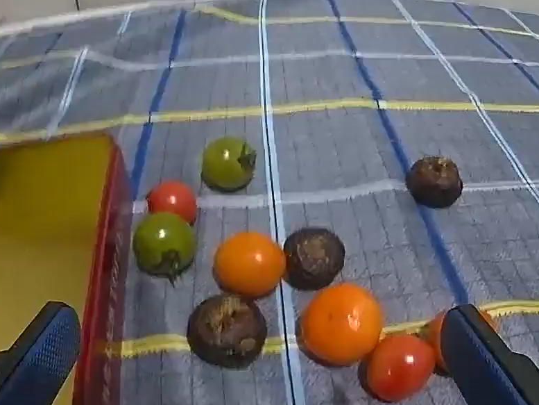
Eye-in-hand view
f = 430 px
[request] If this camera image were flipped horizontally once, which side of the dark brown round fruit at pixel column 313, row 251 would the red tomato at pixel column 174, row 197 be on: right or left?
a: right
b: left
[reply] a: right
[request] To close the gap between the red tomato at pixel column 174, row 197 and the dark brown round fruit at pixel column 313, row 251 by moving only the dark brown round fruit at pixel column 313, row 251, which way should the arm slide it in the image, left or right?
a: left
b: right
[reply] a: left
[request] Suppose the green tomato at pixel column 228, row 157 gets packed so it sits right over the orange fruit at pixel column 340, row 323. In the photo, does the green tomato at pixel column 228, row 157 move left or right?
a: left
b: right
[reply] b: right
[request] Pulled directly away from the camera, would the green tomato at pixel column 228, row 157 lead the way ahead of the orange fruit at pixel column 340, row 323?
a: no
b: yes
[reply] b: yes
